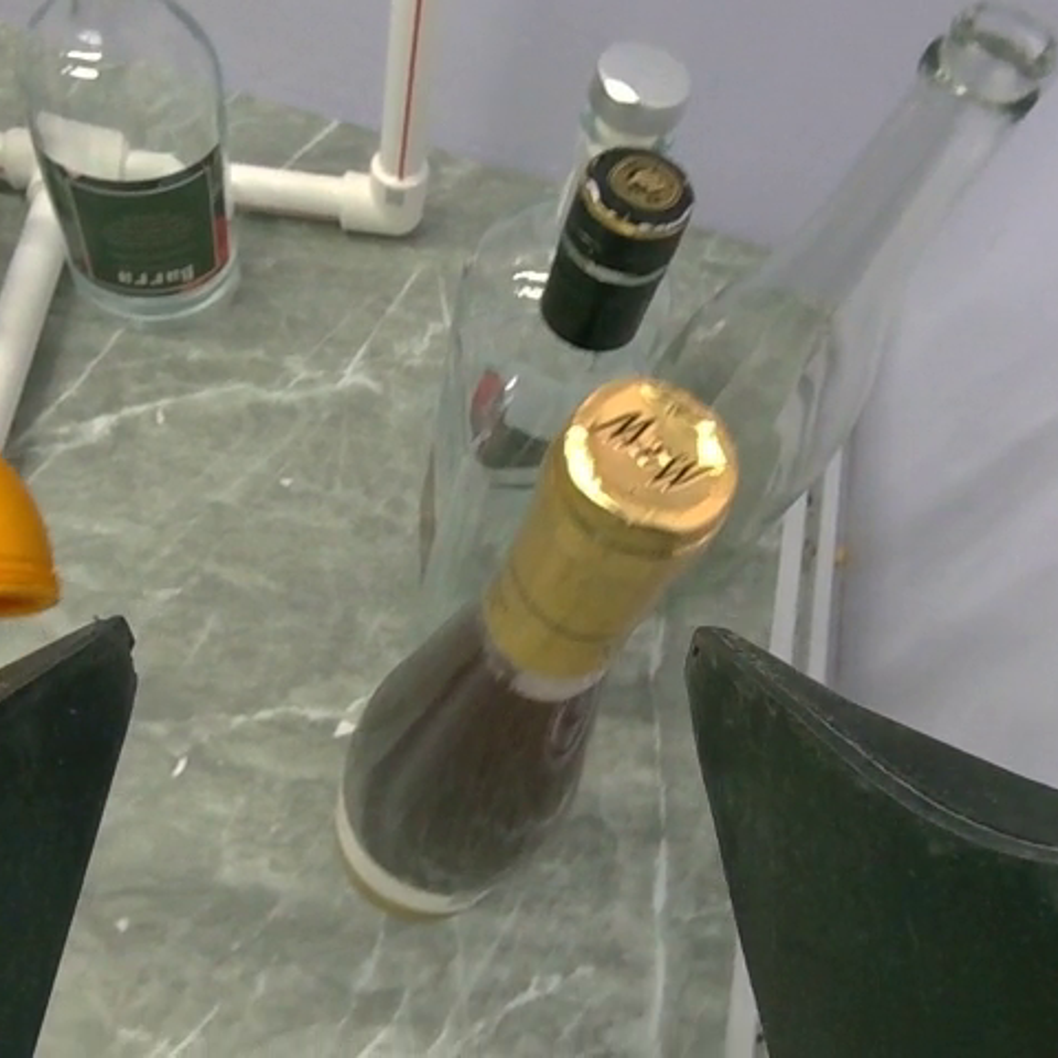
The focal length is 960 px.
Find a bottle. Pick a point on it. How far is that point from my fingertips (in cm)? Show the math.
Where the fingertips would meet: pixel (405, 645), depth ≈ 14.9 cm
Bottle: pixel (124, 87), depth ≈ 42.1 cm
Ahead = object depth - fingertip depth = 42.1 - 14.9 = 27.2 cm
Right of the fingertips ≈ -13.5 cm
Down from the fingertips ≈ -21.2 cm
Total distance = √(ahead² + right² + down²) = √(27.2² + (-13.5)² + (-21.2)²) = 37.0 cm
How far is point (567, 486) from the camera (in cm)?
14.1
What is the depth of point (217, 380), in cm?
52.5
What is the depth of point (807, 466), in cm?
40.4
